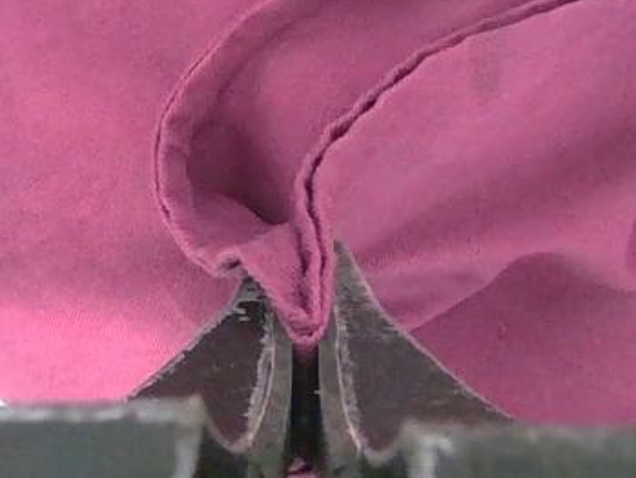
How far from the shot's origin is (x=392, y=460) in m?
0.041

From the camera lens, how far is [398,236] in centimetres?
16.5

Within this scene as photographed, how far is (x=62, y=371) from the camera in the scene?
0.193 metres

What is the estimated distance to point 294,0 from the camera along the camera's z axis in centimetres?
15.9

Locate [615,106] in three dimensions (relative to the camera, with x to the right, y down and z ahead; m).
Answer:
(0.068, -0.030, 0.177)

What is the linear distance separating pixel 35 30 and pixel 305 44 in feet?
0.225

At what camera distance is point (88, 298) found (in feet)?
0.604

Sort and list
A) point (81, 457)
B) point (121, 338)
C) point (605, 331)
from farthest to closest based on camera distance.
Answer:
point (605, 331), point (121, 338), point (81, 457)

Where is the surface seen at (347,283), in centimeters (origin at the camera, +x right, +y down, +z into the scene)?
(0.4, 0.6, 11.6)

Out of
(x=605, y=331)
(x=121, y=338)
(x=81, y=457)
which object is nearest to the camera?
(x=81, y=457)

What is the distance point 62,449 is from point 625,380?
0.224 meters

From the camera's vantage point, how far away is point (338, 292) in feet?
0.368

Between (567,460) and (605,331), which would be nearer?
(567,460)

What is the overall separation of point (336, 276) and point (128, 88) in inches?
3.54

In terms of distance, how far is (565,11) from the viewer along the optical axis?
0.151m

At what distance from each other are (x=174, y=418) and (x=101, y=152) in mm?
158

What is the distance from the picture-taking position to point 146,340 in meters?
0.186

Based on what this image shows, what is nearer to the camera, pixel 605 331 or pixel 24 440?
pixel 24 440

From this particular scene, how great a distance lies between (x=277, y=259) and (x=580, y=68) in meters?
0.082

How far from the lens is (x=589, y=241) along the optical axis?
0.654ft

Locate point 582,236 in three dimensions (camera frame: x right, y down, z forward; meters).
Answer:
(0.066, -0.001, 0.196)

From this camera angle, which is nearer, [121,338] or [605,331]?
[121,338]

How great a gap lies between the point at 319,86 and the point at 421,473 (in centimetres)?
13.6
